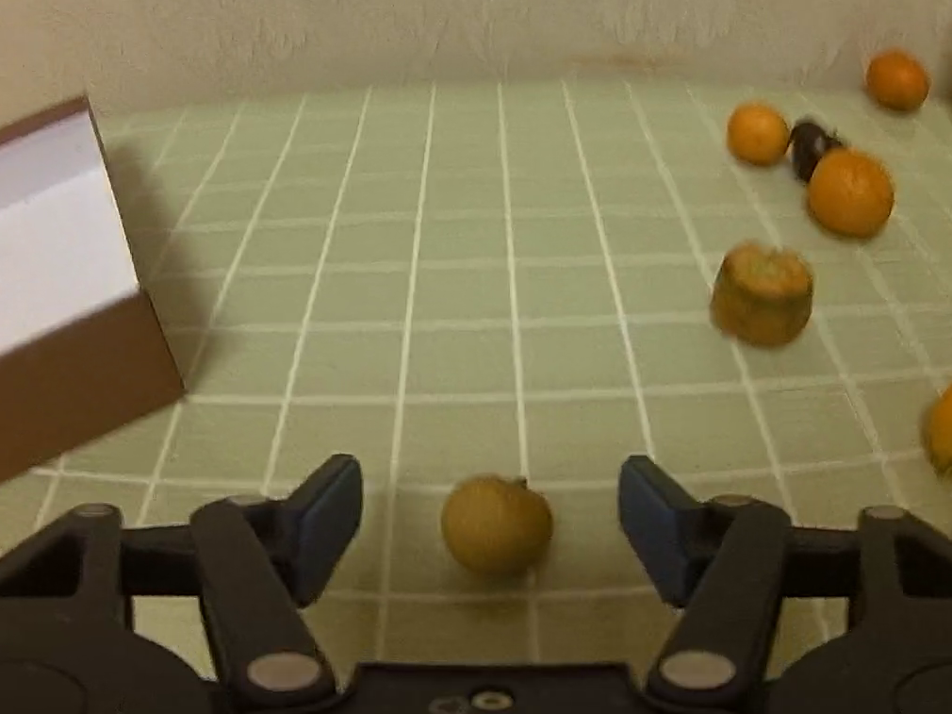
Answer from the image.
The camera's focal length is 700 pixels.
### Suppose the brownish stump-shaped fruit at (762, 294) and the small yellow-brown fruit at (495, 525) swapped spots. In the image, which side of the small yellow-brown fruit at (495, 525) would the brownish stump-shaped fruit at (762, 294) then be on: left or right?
Left

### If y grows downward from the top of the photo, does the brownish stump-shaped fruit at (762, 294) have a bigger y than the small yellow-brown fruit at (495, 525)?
No

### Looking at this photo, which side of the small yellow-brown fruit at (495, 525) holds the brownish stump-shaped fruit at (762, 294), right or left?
Right

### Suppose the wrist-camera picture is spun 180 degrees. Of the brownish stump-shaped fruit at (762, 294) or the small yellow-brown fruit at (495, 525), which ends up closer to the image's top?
The small yellow-brown fruit

